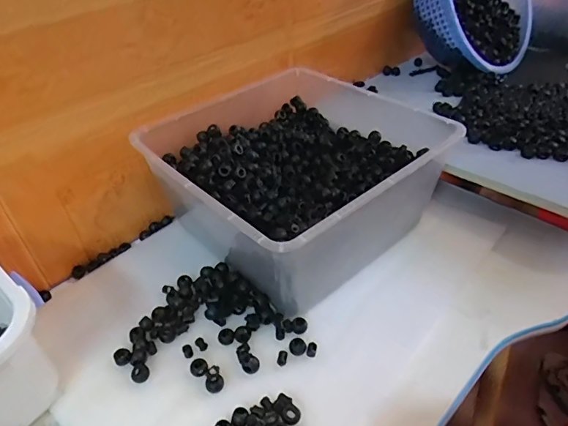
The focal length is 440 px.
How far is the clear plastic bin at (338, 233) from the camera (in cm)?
57.7
